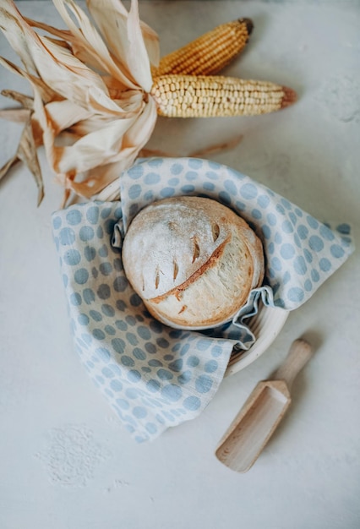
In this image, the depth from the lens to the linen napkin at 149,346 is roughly 84 centimeters.
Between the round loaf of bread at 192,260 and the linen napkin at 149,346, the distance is 12 centimeters.
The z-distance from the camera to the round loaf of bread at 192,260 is 78 centimeters.
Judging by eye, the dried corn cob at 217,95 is 86 centimeters from the camera.
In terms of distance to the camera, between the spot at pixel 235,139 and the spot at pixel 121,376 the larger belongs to the spot at pixel 235,139.
